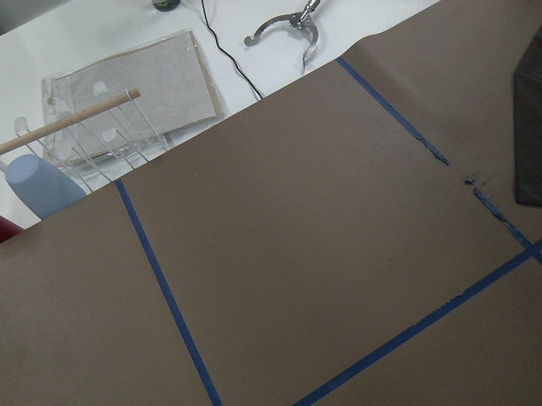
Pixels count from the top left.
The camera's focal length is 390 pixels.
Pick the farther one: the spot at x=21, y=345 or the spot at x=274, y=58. spot at x=274, y=58
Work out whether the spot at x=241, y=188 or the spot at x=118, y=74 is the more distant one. spot at x=118, y=74
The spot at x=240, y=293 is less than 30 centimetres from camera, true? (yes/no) No.
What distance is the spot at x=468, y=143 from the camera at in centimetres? 53.7
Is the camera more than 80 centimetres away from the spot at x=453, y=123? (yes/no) No.
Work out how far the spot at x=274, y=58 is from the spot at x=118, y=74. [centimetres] 33.8
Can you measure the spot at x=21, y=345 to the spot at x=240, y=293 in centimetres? 29.0
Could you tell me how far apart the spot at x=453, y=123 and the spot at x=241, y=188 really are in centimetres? 31.3
